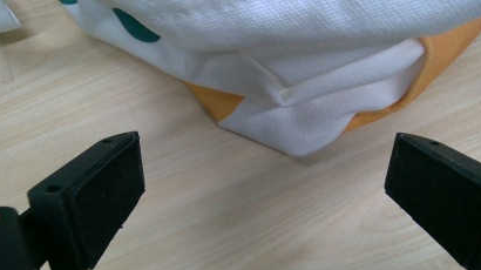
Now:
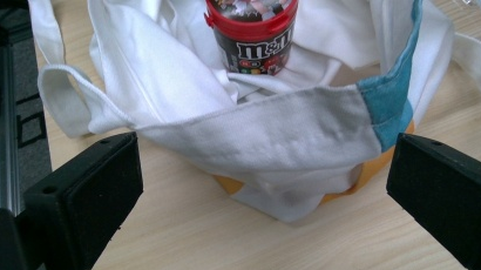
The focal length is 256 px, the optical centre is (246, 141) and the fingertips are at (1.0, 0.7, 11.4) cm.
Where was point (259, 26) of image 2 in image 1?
out of view
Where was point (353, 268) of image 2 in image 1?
[383, 215]
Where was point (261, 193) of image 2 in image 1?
[264, 113]
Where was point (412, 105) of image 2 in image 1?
out of view
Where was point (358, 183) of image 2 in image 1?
[411, 92]
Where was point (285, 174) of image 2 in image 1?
[314, 66]
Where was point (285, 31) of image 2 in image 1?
out of view
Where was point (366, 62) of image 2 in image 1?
out of view
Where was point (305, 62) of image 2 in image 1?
out of view
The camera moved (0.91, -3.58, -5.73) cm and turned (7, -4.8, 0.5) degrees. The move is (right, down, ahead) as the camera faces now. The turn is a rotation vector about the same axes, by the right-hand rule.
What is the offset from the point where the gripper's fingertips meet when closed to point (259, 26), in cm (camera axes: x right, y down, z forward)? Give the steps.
Same point in image 1: out of view, so can't triangulate
Depth by eye ≈ 16.2 cm
Right of the camera = (x - centre x) * depth / focal length = (259 - 246) * 16.2 / 256 = 0.8 cm
Down from the camera = (y - centre y) * depth / focal length = (26 - 141) * 16.2 / 256 = -7.3 cm
From the fingertips = (right, down, depth) - fingertips = (0.8, -7.3, 16.2) - (1.0, 0.7, 11.4) = (-0.2, -8.0, 4.8) cm
Between the fingers? no
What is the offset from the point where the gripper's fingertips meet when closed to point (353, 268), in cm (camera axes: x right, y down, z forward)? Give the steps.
Same point in image 1: (383, 215)
Lens distortion: small
Corrected for the turn = (383, 215) rotated by (-7, 4.8, -0.5) degrees = (420, 254)
Shift in x = 420 - 353 = 67 px
Pixels from centre = 420 - 246 = 174 px
Depth = (focal length * move right - pixels from centre * move ahead) / shift = (256 * 0.91 - 174 * (-5.73)) / 67 = (232.96 - (-997.02)) / 67 = 1229.98 / 67 = 18.4 cm
Right of the camera = (x - centre x) * depth / focal length = (353 - 246) * 18.4 / 256 = 7.7 cm
Down from the camera = (y - centre y) * depth / focal length = (268 - 141) * 18.4 / 256 = 9.1 cm
From the fingertips = (right, down, depth) - fingertips = (7.7, 9.1, 18.4) - (1.0, 0.7, 11.4) = (6.7, 8.4, 7.0) cm
Between the fingers? no
